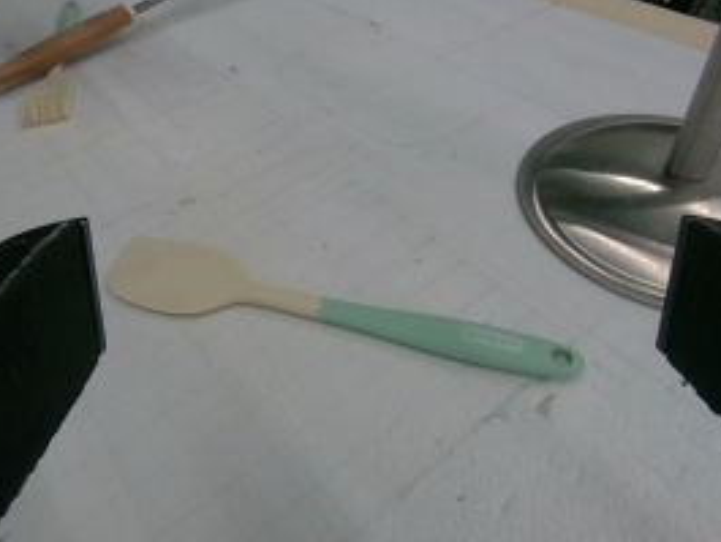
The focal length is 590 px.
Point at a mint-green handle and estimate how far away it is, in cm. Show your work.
Pixel: (482, 344)
Opposite edges: (323, 309), (580, 367)
Size in the image = √((580 − 323)² + (367 − 309)²) = 263 px
Physical size ≈ 10.3 cm
Depth = focal length × physical size / size in the image = 590 × 10.3 / 263 = 23.1 cm
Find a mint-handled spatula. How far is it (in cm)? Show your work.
Pixel: (172, 276)
Opposite edges: (116, 266), (583, 360)
Size in the image = √((583 − 116)² + (360 − 266)²) = 476 px
Physical size ≈ 20.9 cm
Depth = focal length × physical size / size in the image = 590 × 20.9 / 476 = 25.9 cm
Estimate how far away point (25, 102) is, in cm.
40.7
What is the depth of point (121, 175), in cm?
34.2
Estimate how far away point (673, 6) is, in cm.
150.9
